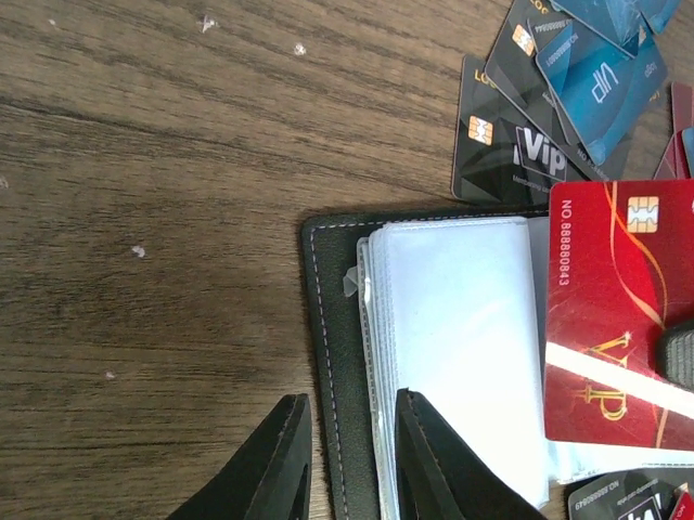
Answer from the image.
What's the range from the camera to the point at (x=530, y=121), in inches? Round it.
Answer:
6 in.
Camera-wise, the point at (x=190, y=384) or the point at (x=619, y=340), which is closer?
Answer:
The point at (x=190, y=384).
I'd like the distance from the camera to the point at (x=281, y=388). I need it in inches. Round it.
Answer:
5 in.
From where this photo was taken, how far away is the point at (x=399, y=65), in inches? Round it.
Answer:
5 in.
